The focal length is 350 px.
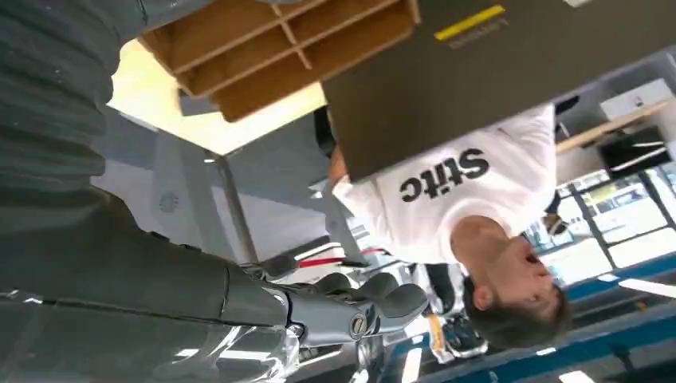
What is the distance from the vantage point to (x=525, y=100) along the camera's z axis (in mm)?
298
